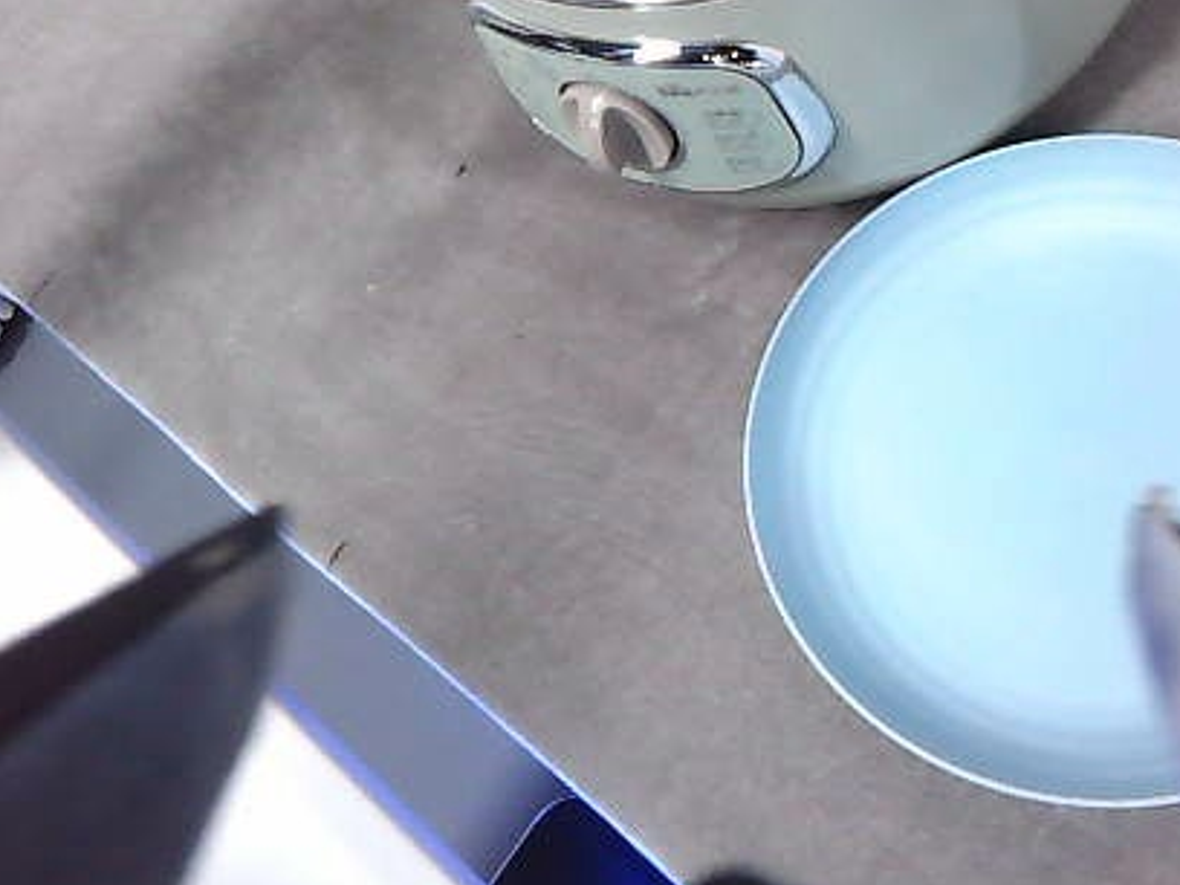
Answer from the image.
**Could you tell me the width of the knob at pixel (623, 134) in cm? Roughly is fine. Just the number.**
4

**In three-dimensional space, how far apart are the knob at pixel (623, 134) and the plate at pixel (1080, 322) in cm? Roughly is fine. Just the number.**
15

**Give me the range from the camera to the knob at pixel (623, 134). Give it in cm. Roughly is fine. Just the number.**
40

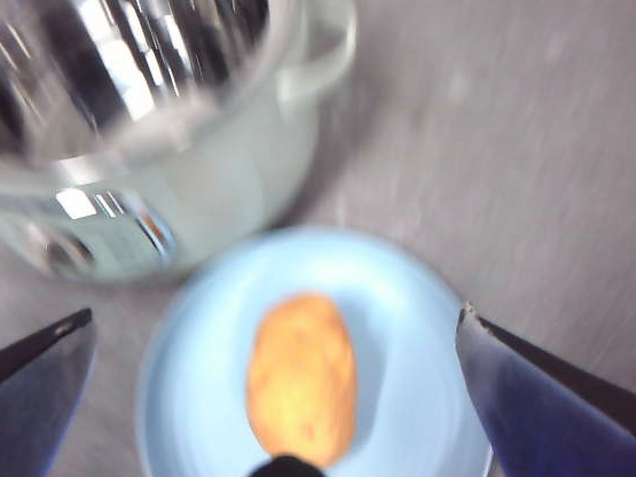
**Could you tell me the width of the potato in cm? Roughly is fine. Just the number.**
6

**In three-dimensional space, how far apart are the potato at pixel (300, 388) and the plate at pixel (421, 445) in cm? Roughly is fine. Just the number.**
8

**Give me the range from the camera to the potato. Give it in cm. Roughly is fine. Just the number.**
26

